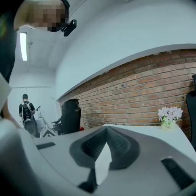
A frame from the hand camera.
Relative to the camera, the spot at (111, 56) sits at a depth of 525 mm.
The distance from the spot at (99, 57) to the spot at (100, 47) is 153 mm.
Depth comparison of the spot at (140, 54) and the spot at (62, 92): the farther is the spot at (62, 92).
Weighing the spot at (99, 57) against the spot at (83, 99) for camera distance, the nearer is the spot at (99, 57).
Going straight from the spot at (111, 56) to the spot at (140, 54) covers 296 mm.
